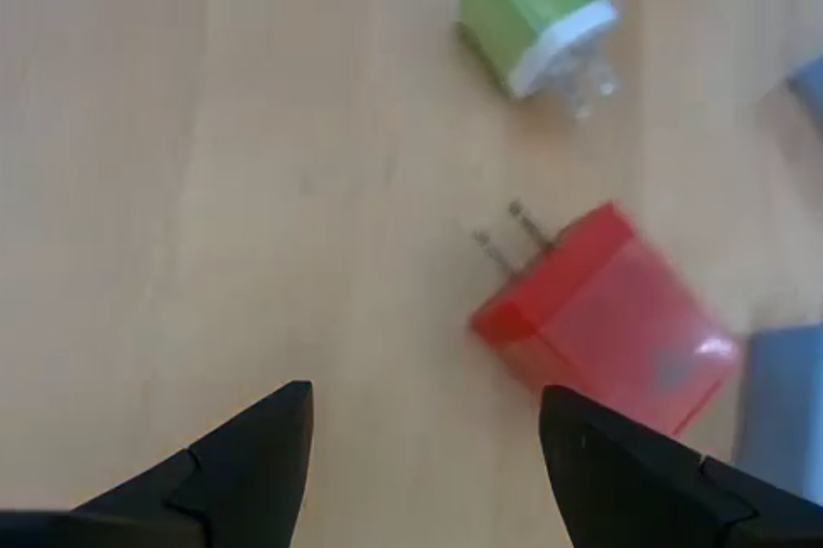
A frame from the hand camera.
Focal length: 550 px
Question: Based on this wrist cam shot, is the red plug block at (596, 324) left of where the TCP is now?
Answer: nope

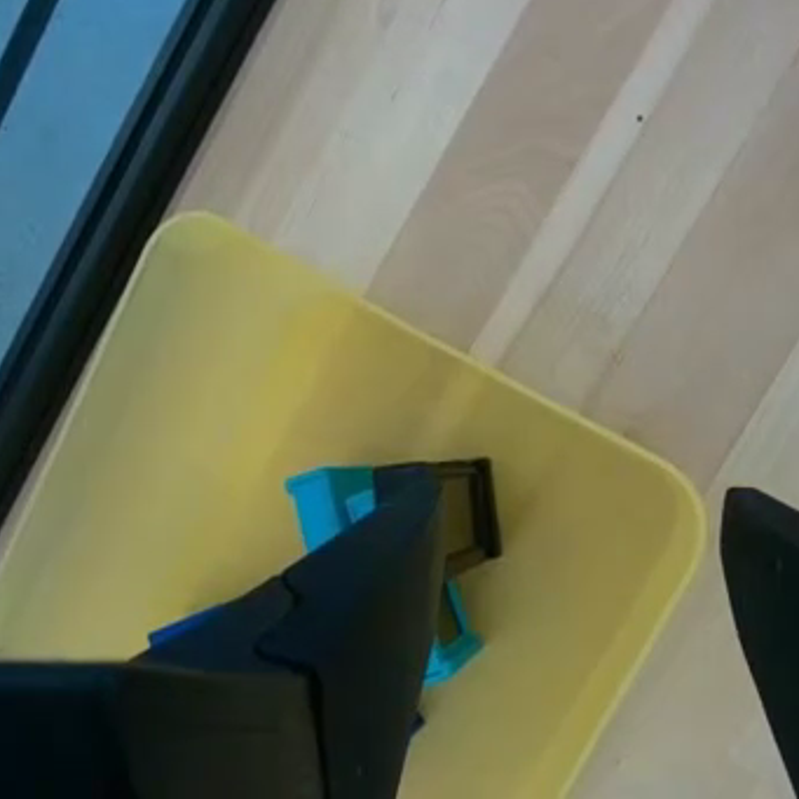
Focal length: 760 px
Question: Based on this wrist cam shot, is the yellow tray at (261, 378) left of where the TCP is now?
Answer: yep

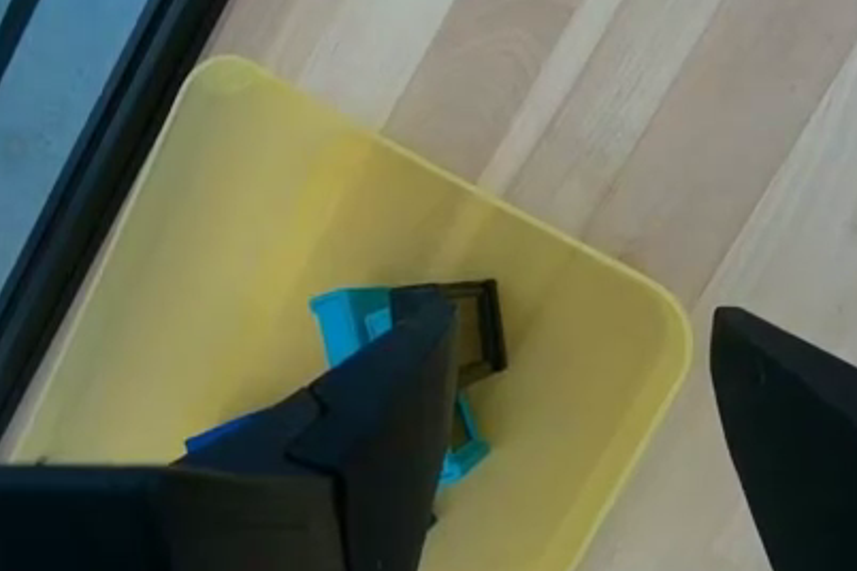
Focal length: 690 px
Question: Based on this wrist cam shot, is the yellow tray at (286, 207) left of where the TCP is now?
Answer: yep

